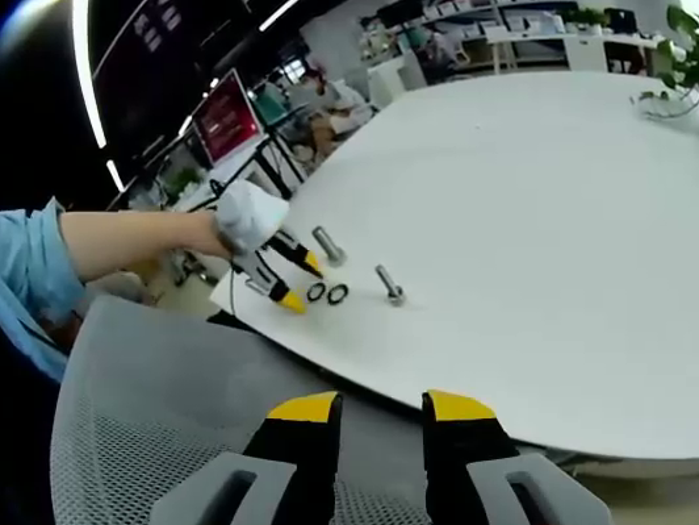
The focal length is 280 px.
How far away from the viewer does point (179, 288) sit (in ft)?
10.71

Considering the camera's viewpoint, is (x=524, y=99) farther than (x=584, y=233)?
Yes

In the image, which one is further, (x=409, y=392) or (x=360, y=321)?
(x=360, y=321)

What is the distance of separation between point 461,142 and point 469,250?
33.4cm

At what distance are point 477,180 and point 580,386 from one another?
355 mm

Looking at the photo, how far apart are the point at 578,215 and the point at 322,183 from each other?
2.012ft

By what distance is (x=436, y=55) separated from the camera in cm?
323.6

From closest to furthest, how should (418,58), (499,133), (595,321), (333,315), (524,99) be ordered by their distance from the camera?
(595,321), (333,315), (499,133), (524,99), (418,58)

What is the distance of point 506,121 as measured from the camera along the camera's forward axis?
51.7cm

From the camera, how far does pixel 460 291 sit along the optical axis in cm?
29.6

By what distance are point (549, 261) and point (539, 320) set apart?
80 millimetres

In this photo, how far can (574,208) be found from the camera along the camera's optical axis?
276mm

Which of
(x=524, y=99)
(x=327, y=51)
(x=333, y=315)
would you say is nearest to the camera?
(x=333, y=315)

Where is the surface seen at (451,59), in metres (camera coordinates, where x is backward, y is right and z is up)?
(-3.279, 1.515, 3.196)

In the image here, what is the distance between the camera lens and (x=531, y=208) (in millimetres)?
318

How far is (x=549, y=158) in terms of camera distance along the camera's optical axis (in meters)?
0.36

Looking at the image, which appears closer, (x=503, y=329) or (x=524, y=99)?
(x=503, y=329)

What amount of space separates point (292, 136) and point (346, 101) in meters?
0.81

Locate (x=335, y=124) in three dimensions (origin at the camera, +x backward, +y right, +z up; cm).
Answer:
(-250.4, -15.3, 136.1)

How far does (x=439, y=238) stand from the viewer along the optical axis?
1.218 ft

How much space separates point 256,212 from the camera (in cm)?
28.9

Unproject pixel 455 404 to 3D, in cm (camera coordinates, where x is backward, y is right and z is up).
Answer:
(-8.9, 3.9, -5.4)

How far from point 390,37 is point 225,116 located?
3.93m
